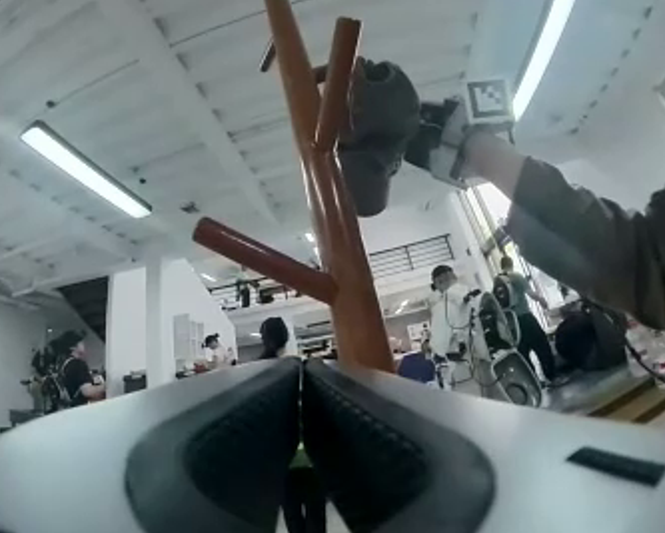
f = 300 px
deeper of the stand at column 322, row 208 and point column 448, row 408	the stand at column 322, row 208
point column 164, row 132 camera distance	1.83 m
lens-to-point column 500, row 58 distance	1.80 m
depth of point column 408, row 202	3.51 m
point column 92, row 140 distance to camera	1.67 m
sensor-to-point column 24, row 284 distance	3.32 m
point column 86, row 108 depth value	1.41 m
